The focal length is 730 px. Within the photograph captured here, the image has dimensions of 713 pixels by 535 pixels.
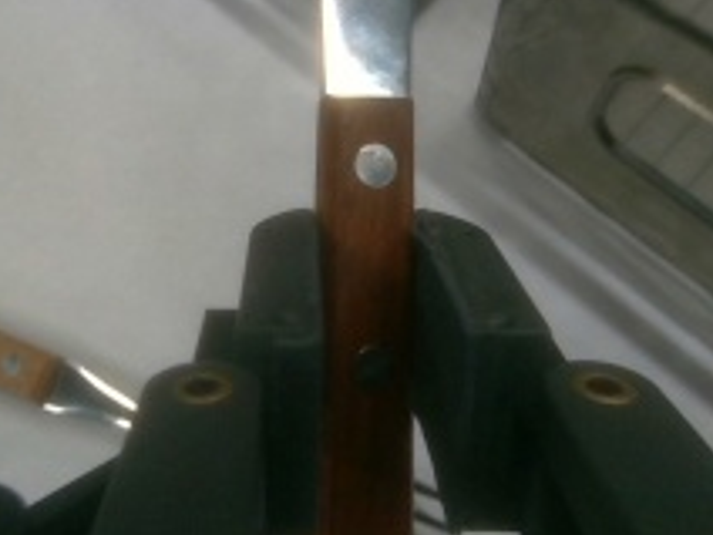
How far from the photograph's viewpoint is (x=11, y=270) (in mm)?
202

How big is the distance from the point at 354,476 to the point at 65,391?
124 mm

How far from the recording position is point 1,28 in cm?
22.7

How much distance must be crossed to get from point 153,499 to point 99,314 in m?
0.16

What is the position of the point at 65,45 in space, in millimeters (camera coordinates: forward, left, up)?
(224, 94, 71)

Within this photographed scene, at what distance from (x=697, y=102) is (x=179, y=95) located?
0.466 feet

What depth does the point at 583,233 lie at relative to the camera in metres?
0.20

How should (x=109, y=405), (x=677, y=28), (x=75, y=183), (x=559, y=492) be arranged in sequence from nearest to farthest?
1. (x=559, y=492)
2. (x=677, y=28)
3. (x=109, y=405)
4. (x=75, y=183)

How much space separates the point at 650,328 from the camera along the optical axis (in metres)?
0.20

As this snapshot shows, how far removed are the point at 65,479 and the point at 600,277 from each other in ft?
0.49

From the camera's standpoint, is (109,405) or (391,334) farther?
(109,405)

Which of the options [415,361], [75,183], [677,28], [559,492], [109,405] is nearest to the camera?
[559,492]

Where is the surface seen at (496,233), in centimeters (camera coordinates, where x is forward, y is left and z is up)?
(20.4, -3.8, 1.0)

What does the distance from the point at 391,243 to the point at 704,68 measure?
84 millimetres

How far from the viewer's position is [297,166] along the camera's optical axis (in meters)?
0.21

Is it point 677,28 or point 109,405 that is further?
point 109,405

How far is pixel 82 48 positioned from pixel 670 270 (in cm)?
18.6

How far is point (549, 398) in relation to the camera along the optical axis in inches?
2.69

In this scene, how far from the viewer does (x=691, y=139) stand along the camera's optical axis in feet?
0.66

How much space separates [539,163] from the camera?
0.21 meters

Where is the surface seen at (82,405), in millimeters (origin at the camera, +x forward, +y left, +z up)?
(187, 71, -36)

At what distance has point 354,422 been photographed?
0.284ft
